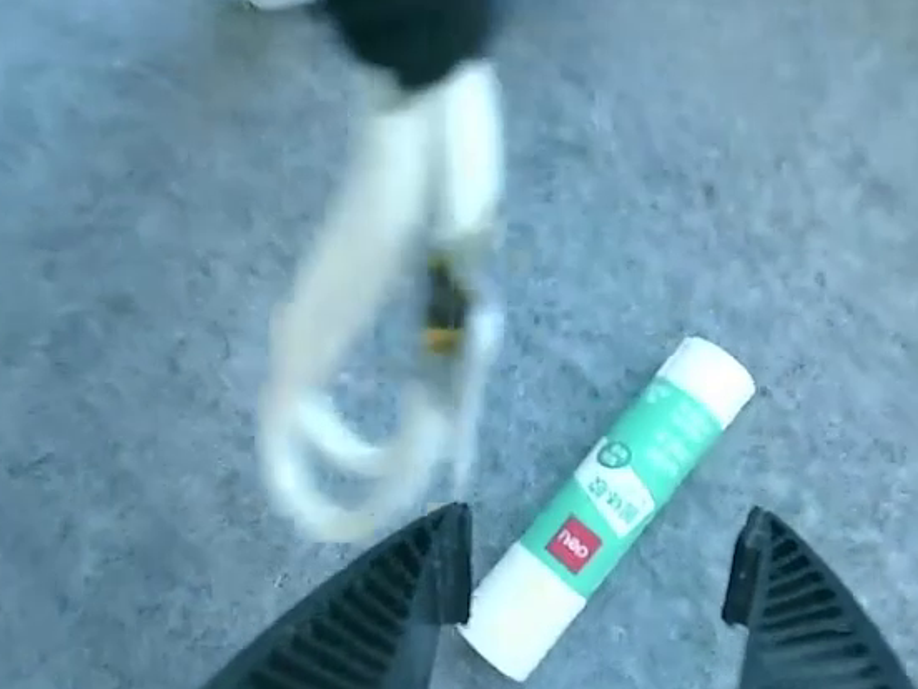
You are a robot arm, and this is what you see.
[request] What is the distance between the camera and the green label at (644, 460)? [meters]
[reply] Estimated at 0.159 m.
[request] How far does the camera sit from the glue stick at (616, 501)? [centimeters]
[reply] Its depth is about 15.7 cm.
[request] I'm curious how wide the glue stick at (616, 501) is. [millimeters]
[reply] 19 mm, roughly.
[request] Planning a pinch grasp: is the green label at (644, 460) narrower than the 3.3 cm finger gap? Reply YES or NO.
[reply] YES
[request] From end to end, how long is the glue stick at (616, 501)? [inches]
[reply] Looks like 3.3 in.
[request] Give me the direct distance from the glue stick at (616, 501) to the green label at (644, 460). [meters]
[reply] 0.011 m
